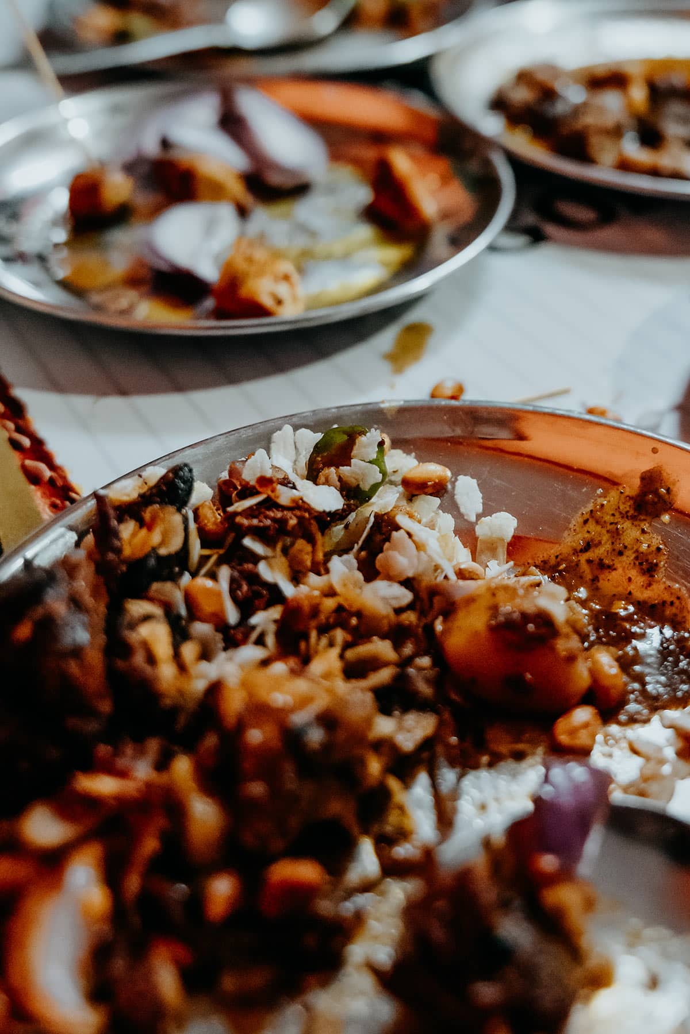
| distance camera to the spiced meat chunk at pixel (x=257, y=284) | 14.3 in |
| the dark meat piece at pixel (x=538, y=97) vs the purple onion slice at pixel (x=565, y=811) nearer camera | The purple onion slice |
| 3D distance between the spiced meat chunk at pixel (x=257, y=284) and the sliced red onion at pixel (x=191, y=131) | 4.5 in |
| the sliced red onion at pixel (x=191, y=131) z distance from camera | 17.5 in |
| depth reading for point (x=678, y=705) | 10.7 in |
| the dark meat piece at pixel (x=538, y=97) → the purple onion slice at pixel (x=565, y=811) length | 13.4 in |
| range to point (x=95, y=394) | 14.4 in |
